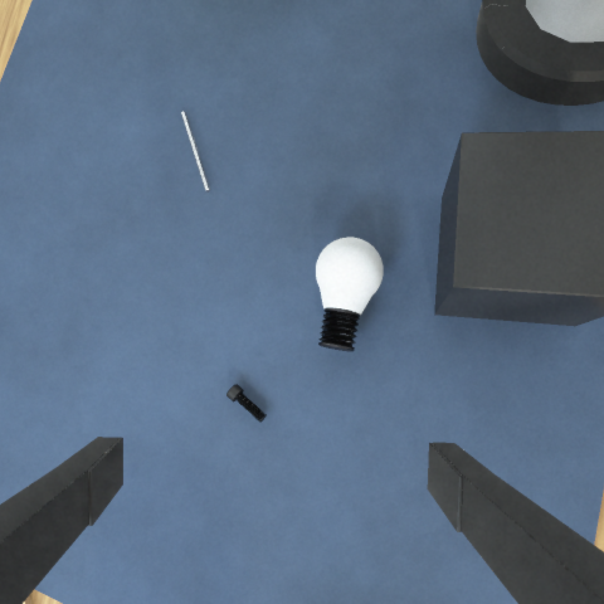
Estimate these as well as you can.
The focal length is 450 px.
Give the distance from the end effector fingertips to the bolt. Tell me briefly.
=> Something like 0.073 m.
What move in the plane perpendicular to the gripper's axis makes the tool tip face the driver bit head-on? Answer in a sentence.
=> Shift it 0.046 m to the left and 0.130 m up.
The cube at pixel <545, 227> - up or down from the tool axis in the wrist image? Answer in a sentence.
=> It has to go up to point at the cube at pixel <545, 227>.
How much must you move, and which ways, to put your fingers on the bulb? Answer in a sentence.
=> The bulb is 0.030 m to the right, 0.054 m up and 0.053 m forward.
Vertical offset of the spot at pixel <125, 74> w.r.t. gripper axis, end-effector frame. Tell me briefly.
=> Estimate: 0.185 m up.
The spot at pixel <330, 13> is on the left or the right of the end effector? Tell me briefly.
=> The spot at pixel <330, 13>? right.
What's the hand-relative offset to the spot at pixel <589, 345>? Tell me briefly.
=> 0.134 m to the right, 0.030 m up and 0.051 m forward.
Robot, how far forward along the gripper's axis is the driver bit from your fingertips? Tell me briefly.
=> 0.117 m from the fingertips.
